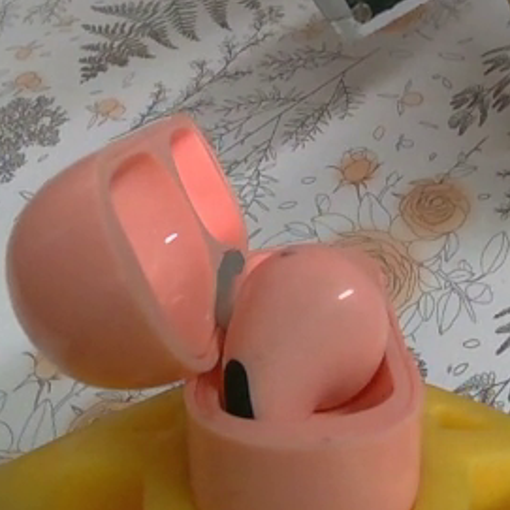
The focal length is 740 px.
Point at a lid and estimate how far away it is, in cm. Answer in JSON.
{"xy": [115, 256], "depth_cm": 5.7}
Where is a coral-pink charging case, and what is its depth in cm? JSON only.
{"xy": [294, 437], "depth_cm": 5.7}
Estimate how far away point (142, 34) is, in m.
0.405
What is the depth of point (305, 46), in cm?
37.6
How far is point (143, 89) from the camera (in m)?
0.372
